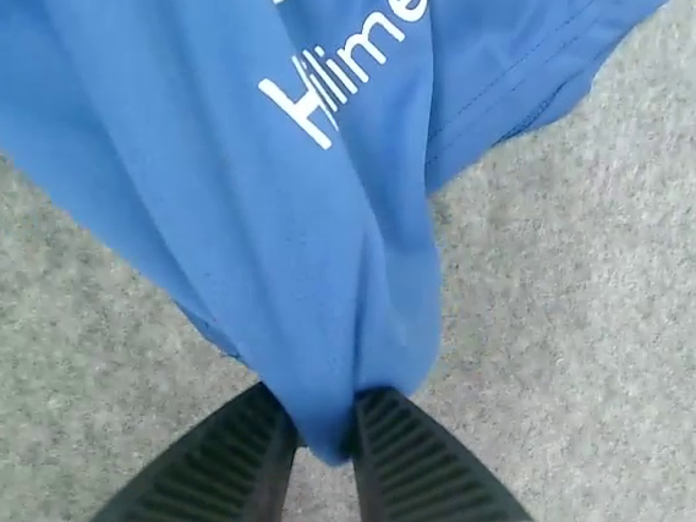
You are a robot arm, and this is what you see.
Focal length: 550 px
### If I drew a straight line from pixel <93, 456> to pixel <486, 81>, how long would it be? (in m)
0.207 m

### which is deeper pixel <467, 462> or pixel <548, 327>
pixel <548, 327>

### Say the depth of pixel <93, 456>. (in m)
0.218 m

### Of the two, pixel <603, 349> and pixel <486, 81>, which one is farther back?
pixel <603, 349>

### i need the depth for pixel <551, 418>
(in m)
0.298 m

